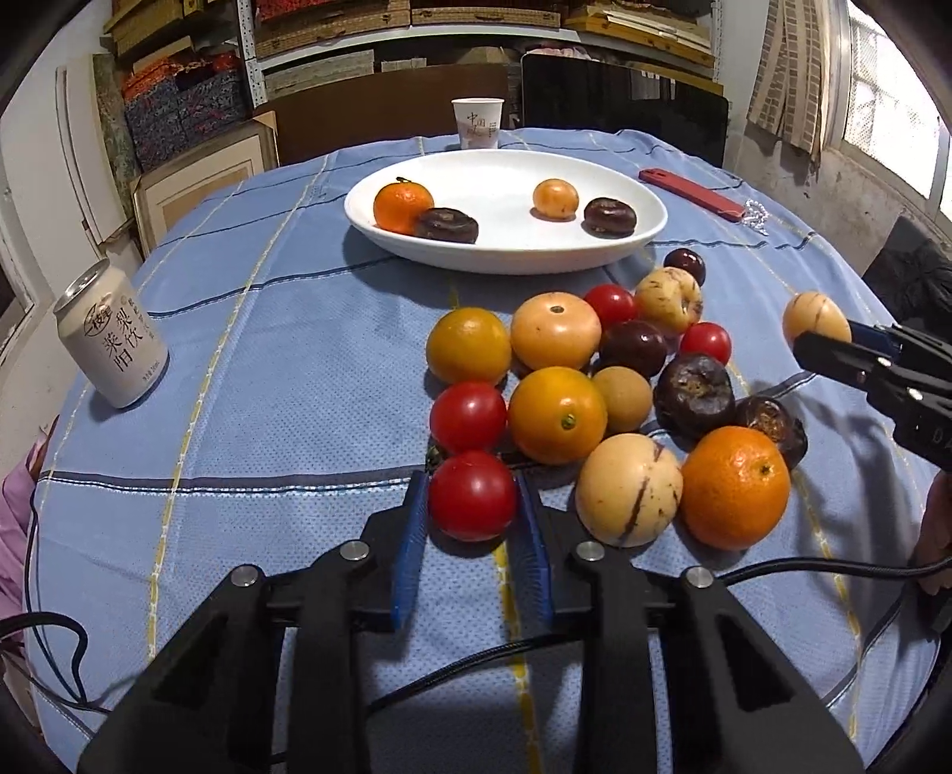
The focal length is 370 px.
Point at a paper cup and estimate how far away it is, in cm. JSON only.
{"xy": [477, 114], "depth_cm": 38.4}
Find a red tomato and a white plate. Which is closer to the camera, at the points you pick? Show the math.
Red tomato: at (470, 490), depth ≈ 11.0 cm
White plate: at (487, 184), depth ≈ 32.1 cm
Comparison: 11.0 < 32.1
Closer to the camera: red tomato
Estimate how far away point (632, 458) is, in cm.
10.9
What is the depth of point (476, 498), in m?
0.109
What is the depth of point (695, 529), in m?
0.106
